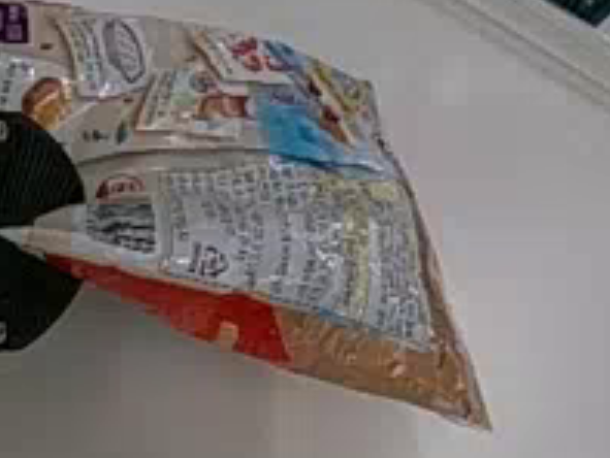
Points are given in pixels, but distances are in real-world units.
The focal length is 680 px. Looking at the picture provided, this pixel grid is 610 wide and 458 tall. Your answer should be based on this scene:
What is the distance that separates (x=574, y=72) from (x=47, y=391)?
0.459 m

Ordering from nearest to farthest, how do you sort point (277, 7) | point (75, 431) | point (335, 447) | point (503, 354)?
point (75, 431) < point (335, 447) < point (503, 354) < point (277, 7)

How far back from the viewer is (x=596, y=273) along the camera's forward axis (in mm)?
408

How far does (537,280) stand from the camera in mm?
378

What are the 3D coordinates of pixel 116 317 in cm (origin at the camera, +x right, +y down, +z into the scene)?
(-7.0, 3.3, 24.7)

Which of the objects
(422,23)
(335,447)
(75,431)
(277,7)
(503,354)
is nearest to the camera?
(75,431)

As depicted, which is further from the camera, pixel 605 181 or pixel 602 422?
pixel 605 181

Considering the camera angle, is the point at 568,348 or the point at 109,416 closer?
the point at 109,416

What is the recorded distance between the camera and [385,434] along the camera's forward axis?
27.4cm

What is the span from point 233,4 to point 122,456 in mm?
265

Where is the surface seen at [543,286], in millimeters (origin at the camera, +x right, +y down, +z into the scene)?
(133, 32, 378)

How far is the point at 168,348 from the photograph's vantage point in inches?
9.81

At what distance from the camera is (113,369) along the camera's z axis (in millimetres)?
235

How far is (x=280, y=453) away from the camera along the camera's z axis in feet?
0.811

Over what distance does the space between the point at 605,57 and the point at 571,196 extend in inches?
5.69

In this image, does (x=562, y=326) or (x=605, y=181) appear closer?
(x=562, y=326)

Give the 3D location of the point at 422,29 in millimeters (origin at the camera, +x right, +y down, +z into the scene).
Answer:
(82, -140, 472)

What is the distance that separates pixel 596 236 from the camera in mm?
432

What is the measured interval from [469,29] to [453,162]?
150mm

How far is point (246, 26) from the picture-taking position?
381 mm

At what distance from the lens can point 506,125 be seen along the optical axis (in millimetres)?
456

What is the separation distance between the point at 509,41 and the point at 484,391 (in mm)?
305

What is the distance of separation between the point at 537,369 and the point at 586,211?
150 mm
